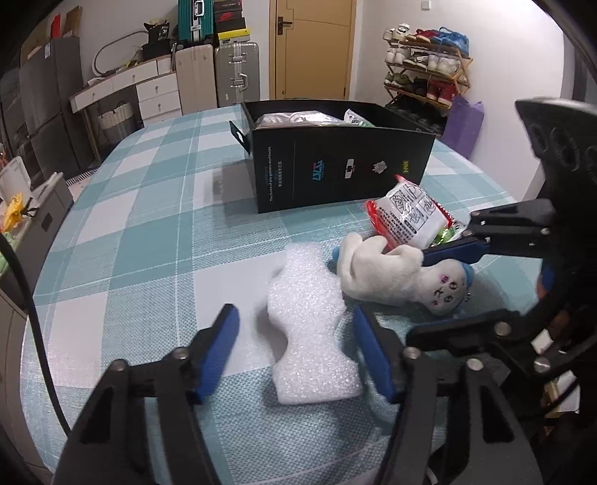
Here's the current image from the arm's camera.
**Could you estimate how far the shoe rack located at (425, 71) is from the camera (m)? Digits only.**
0.972

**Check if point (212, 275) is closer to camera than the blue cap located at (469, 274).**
No.

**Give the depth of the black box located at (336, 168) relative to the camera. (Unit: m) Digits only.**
0.177

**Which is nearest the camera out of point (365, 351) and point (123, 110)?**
point (365, 351)

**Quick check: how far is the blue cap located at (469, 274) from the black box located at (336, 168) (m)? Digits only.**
0.128

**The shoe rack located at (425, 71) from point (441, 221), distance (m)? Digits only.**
1.579

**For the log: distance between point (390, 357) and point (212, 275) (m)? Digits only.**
0.119

